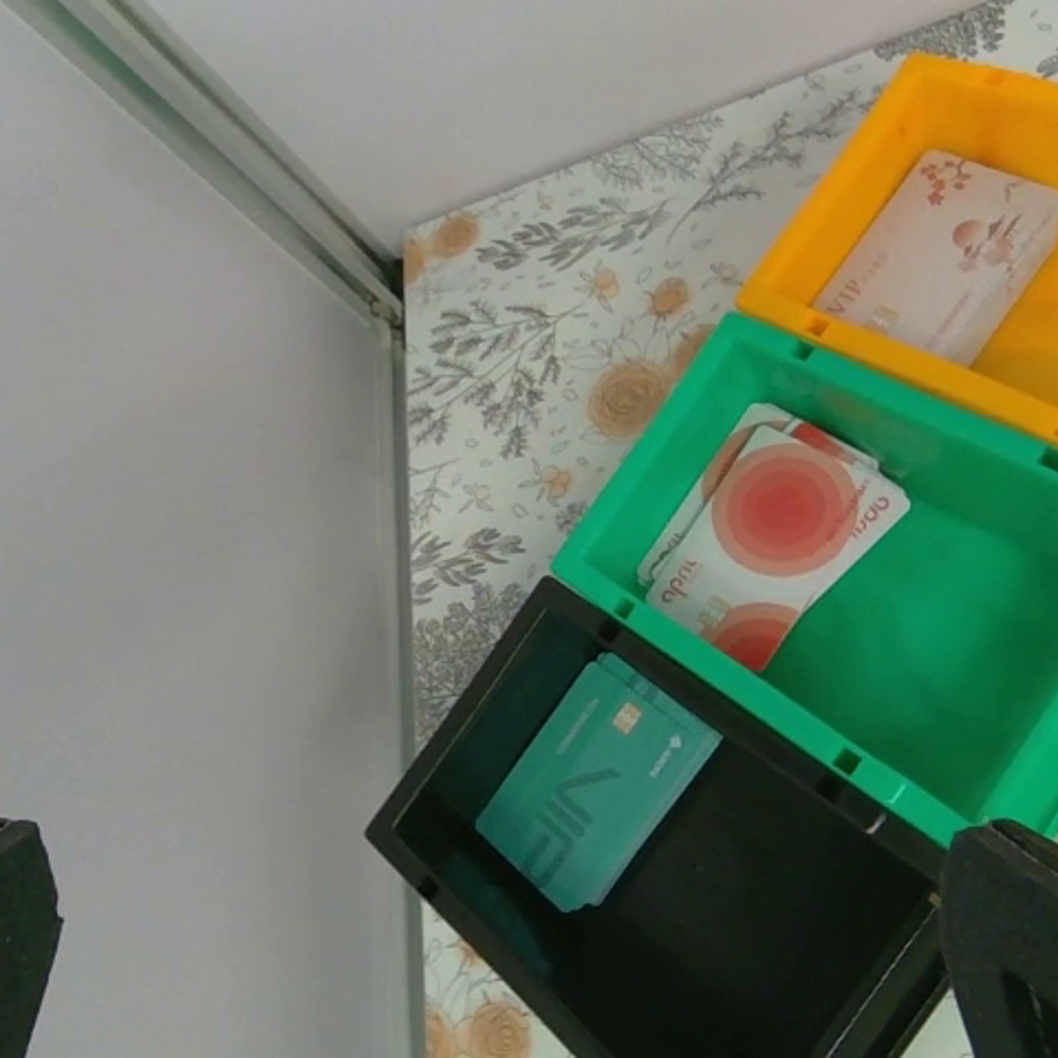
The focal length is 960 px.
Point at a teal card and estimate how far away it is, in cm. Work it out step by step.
Position in the image: (611, 761)
Opposite edges: (533, 741), (653, 830)
Size in the image = √((653 - 533)² + (830 - 741)²) = 149 px
True size ≈ 5.9 cm
Distance from the camera = focal length · true size / size in the image = 960 · 5.9 / 149 = 38.0 cm
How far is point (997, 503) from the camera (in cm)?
33.6
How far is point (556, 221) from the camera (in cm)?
51.1
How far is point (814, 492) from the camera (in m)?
0.359
